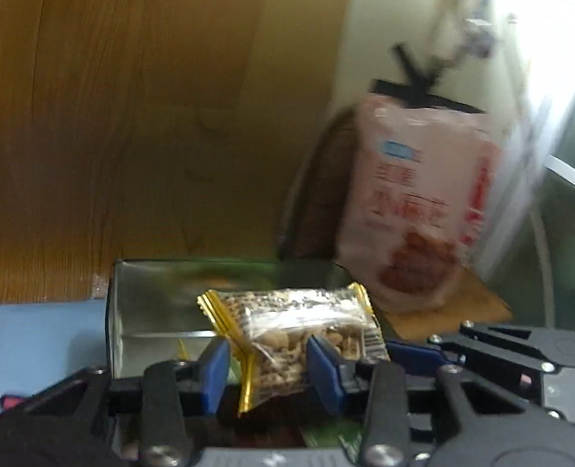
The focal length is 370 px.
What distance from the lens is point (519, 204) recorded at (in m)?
0.552

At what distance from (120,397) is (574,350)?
0.200 metres

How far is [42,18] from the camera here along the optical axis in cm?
20.9

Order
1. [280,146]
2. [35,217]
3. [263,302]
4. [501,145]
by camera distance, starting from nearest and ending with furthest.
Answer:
[263,302]
[35,217]
[280,146]
[501,145]

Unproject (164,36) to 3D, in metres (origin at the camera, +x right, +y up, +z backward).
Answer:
(-0.097, 0.160, -0.260)

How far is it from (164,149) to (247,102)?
0.085m

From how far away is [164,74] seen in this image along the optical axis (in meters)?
0.277

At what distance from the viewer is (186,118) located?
30.7cm

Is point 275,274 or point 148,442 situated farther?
point 275,274

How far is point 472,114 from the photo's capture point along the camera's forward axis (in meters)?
0.437

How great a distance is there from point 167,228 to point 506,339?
1.036 feet

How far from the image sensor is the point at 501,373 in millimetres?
150

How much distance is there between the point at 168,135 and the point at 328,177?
0.185m

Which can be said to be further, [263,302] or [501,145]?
[501,145]

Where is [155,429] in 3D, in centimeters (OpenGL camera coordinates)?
(-2.6, -3.9, -6.4)

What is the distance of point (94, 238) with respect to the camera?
1.085 feet

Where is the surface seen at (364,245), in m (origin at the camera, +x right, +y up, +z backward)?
(0.083, -0.013, -0.398)

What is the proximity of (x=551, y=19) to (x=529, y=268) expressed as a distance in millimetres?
444

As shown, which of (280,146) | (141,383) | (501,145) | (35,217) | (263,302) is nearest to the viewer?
(141,383)

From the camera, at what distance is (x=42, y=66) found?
229 millimetres

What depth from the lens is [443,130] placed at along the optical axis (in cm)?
38.6

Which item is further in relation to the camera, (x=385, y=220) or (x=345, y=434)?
(x=385, y=220)

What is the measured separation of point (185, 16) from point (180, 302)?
22.5 centimetres
